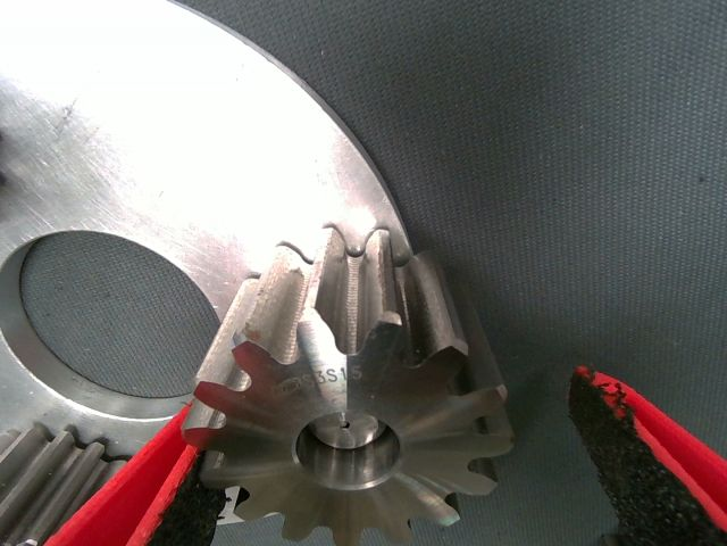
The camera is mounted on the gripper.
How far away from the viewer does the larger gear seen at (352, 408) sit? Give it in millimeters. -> In camera coordinates, the larger gear seen at (352, 408) has a depth of 66 mm.
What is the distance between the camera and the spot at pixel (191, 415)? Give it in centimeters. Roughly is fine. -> The z-distance from the camera to the spot at pixel (191, 415) is 7 cm.
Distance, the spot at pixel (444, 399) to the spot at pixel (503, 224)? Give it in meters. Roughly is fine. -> The real-world distance between the spot at pixel (444, 399) and the spot at pixel (503, 224) is approximately 0.04 m.
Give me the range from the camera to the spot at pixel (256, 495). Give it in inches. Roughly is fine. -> The spot at pixel (256, 495) lies at roughly 3 in from the camera.
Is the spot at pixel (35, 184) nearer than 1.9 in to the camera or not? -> Nope.
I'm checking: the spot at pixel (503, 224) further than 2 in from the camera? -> Yep.
